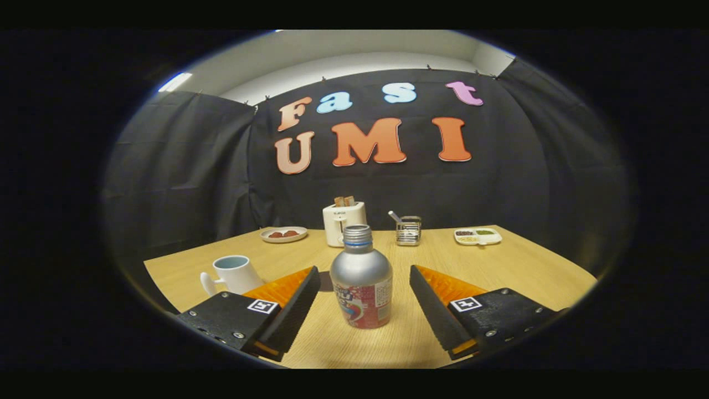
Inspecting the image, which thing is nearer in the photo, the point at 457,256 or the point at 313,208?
the point at 457,256

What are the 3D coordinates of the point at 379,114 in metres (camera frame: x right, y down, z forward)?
(0.099, -0.536, 0.802)

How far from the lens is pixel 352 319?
0.198m

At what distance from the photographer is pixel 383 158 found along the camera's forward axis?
0.825 m

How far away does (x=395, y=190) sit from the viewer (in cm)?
82.9

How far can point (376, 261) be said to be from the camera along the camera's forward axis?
0.192 m

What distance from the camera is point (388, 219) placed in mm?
858

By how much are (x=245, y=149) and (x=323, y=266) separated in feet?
3.684

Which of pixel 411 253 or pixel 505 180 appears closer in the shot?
pixel 411 253

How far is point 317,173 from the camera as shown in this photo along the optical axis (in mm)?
940

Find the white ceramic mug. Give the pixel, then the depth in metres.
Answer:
(235, 274), 0.239 metres

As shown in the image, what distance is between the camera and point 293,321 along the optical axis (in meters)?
0.078

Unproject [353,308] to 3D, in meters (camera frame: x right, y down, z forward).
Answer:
(-0.008, 0.143, 0.190)

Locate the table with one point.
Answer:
[520,266]

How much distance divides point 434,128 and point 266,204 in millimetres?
1085

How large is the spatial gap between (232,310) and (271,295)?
36mm

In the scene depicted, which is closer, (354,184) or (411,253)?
(411,253)

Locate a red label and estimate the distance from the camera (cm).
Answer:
(367, 305), 18.6 cm

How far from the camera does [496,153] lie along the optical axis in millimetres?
658

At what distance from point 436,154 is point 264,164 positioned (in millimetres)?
1017
